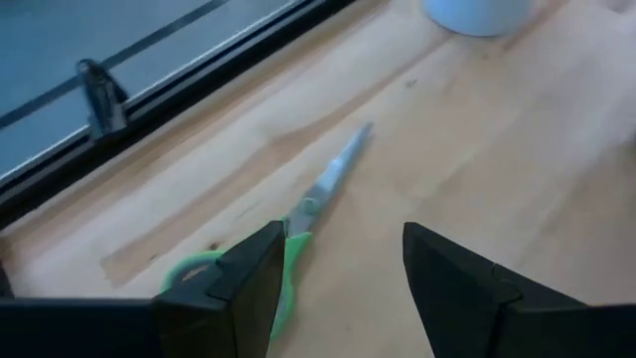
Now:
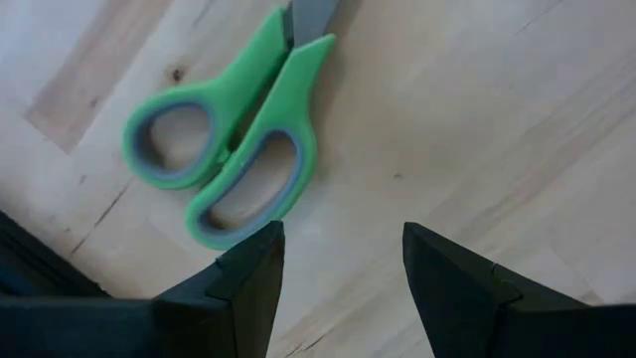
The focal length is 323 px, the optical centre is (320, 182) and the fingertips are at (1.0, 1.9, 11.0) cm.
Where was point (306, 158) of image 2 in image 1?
[287, 301]
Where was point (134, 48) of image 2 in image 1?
[194, 228]
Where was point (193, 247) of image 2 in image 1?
out of view
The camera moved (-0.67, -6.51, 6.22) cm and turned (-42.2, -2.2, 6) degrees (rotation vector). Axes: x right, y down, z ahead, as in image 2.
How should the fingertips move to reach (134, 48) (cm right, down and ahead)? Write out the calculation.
Match in image 1: (194, 228)
Lens distortion: small
Corrected for the turn = (194, 228) rotated by (42.2, 2.2, -6) degrees = (180, -18)
Shift in y = -18 − 48 = -66 px
Pixels from centre = -18 − 182 = -200 px
Depth = (focal length × move down − pixels from centre × move ahead) / shift = (323 × (-6.51) − (-200) × 6.22) / (-66) = (-2102.73 − (-1244)) / (-66) = -858.73 / (-66) = 13.0 cm
Right of the camera ≈ -7.6 cm
Down from the camera ≈ -5.5 cm
From the fingertips = (right, down, depth) − fingertips = (-7.6, -5.5, 13.0) − (1.0, 1.9, 11.0) = (-8.6, -7.4, 2.0) cm
Between the fingers? no
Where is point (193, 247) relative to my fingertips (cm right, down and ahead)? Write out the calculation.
Match in image 1: out of view, so can't triangulate
Estimated depth ≈ 16.3 cm
Right of the camera = (x − centre x) × depth / focal length = (193 − 320) × 16.3 / 323 = -6.4 cm
Down from the camera = (y − centre y) × depth / focal length = (247 − 182) × 16.3 / 323 = 3.3 cm
From the fingertips = (right, down, depth) − fingertips = (-6.4, 3.3, 16.3) − (1.0, 1.9, 11.0) = (-7.4, 1.4, 5.3) cm
Between the fingers? no
